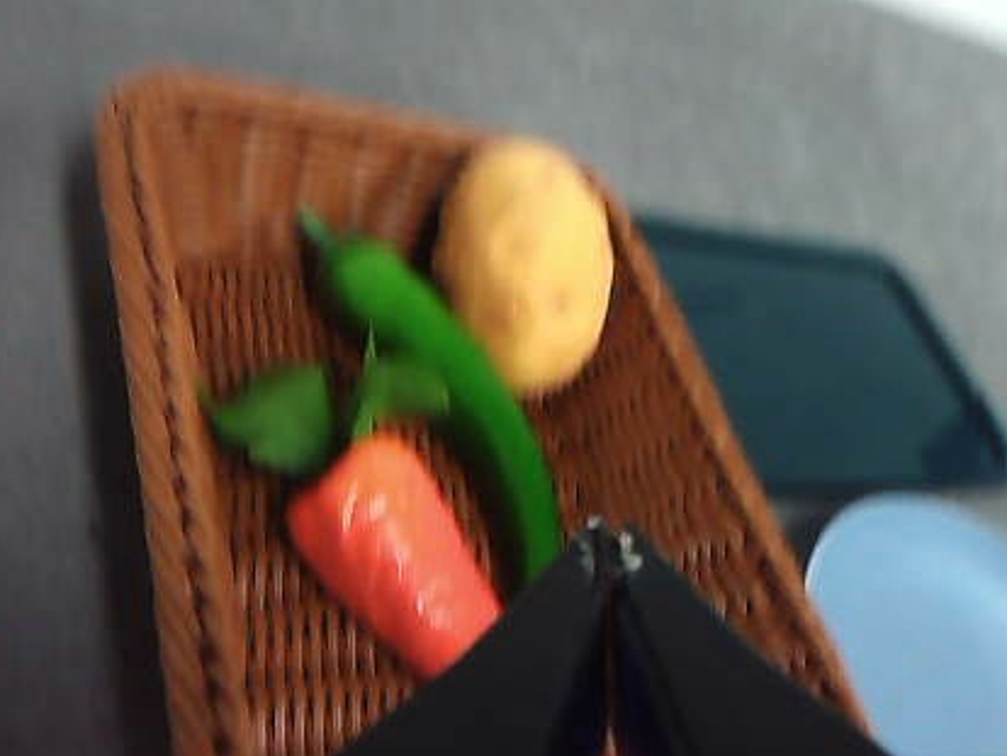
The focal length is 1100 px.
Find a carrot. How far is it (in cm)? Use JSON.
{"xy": [390, 548], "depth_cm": 30.4}
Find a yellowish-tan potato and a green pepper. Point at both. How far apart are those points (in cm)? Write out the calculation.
Yellowish-tan potato: pixel (524, 261), depth ≈ 37.4 cm
Green pepper: pixel (448, 380), depth ≈ 36.5 cm
Difference across the image ≈ 4.7 cm
Depth difference = 37.4 - 36.5 = 0.9 cm
Distance = sqrt(difference across the image^2 + depth difference^2) = sqrt(4.7^2 + 0.9^2) = 4.8 cm
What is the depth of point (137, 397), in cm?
27.6
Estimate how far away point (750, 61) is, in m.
0.75
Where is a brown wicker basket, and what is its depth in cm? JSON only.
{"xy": [154, 363], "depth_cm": 28.4}
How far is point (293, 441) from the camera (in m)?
0.32
